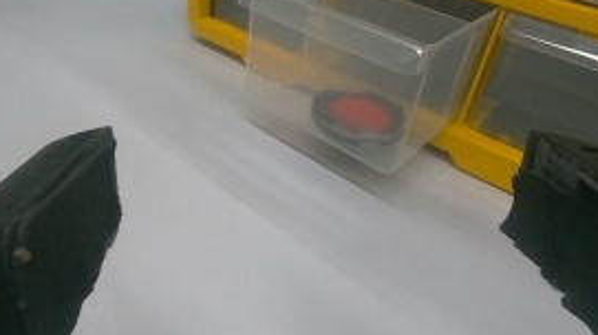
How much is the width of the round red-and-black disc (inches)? approximately 1.1 in
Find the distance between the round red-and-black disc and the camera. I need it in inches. approximately 10.5 in
